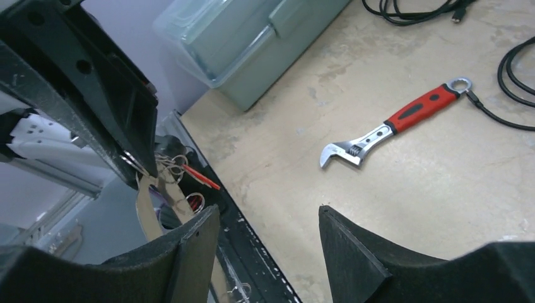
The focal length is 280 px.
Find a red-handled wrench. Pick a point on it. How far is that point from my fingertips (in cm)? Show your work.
Where the fingertips would meet: at (269, 203), depth ≈ 14.8 cm
Red-handled wrench: at (351, 151), depth ≈ 43.6 cm
Ahead = object depth - fingertip depth = 43.6 - 14.8 = 28.8 cm
Right of the fingertips ≈ 12.8 cm
Down from the fingertips ≈ -3.3 cm
Total distance = sqrt(ahead^2 + right^2 + down^2) = sqrt(28.8^2 + 12.8^2 + (-3.3)^2) = 31.7 cm
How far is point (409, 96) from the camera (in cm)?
45.2
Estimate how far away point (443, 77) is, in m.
0.439
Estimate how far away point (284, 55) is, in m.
0.596
